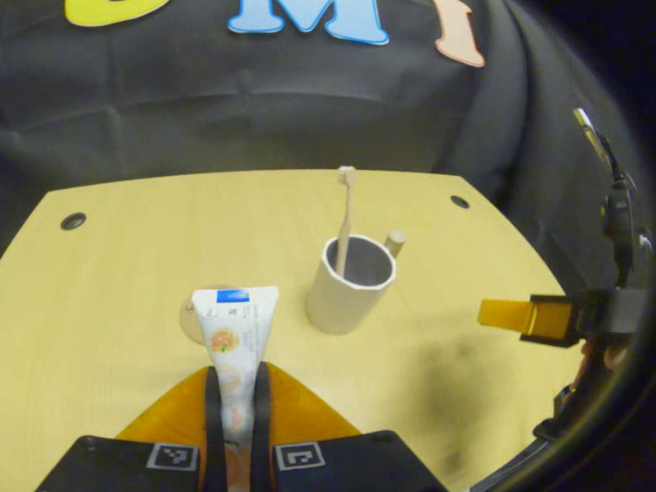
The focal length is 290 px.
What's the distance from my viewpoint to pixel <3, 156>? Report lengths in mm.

approximately 338 mm

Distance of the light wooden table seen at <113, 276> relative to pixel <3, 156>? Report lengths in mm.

approximately 692 mm

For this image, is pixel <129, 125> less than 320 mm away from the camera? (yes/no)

no

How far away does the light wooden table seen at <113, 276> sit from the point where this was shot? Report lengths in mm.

approximately 313 mm

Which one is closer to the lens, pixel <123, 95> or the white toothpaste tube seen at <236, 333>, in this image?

the white toothpaste tube seen at <236, 333>

